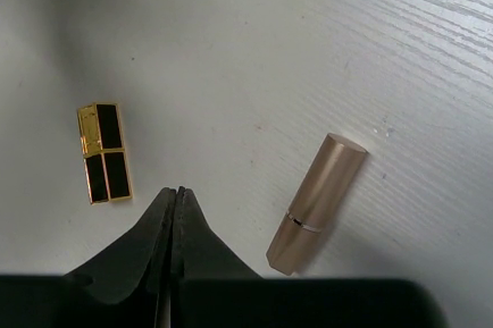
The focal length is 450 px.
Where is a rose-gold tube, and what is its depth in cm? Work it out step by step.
Position in the image: (339, 159)
Opposite edges: (296, 196), (333, 216)
Apparent size = √((333 − 296)² + (216 − 196)²) = 42 px
Real size ≈ 2.1 cm
Depth = focal length × real size ÷ apparent size = 450 × 2.1 ÷ 42 = 22.5 cm
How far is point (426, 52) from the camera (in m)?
0.21
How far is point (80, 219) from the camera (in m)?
0.38
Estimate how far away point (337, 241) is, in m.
0.24
